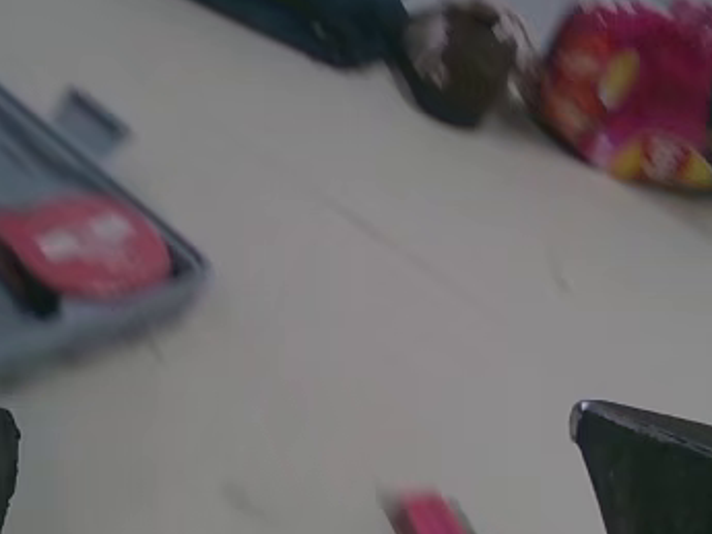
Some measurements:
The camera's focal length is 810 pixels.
> What's the depth of the surface at (x=696, y=36) in this frame? Give it in mm.
602
> Give the depth of the surface at (x=547, y=93) relative to the camera. Give it in mm.
648
> How far off is the surface at (x=366, y=473) from whoever took this picture? Give it in mm.
279
> Out of the surface at (x=314, y=46) and the surface at (x=213, y=297), which is closer in?
surface at (x=213, y=297)
> Between the surface at (x=213, y=297) and the surface at (x=696, y=36), how far is it? Give it in mm.
426
